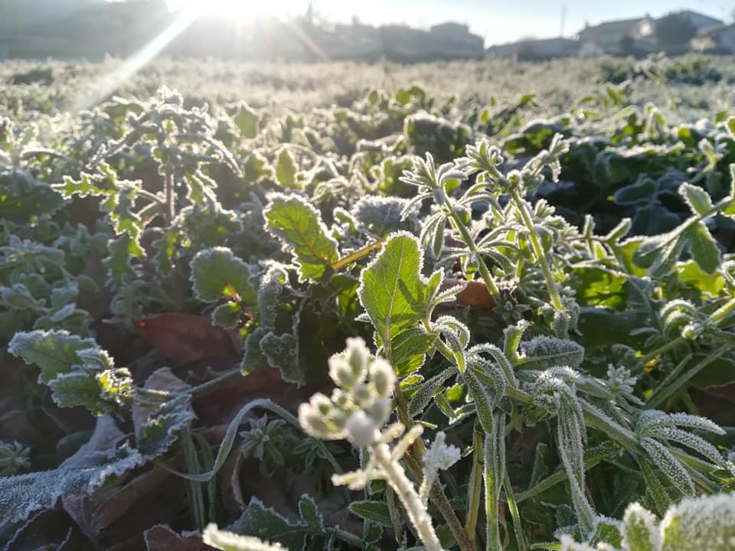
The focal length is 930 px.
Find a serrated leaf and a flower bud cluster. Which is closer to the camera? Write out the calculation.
Serrated leaf: pixel (394, 287), depth ≈ 32.4 cm
Flower bud cluster: pixel (352, 398), depth ≈ 24.2 cm
Depths: 24.2 < 32.4
Answer: flower bud cluster
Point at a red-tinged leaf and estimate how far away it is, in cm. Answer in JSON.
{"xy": [188, 337], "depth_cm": 48.7}
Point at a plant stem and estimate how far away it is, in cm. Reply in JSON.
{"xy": [537, 249], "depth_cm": 39.7}
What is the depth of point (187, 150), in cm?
49.0
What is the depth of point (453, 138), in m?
0.687
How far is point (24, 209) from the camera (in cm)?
53.1
